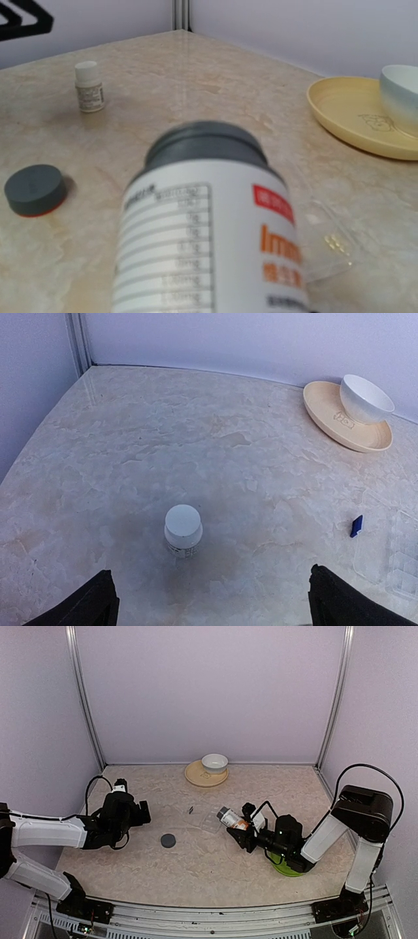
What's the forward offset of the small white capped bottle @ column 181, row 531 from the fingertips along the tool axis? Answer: 7.3 cm
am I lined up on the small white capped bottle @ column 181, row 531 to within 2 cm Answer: No
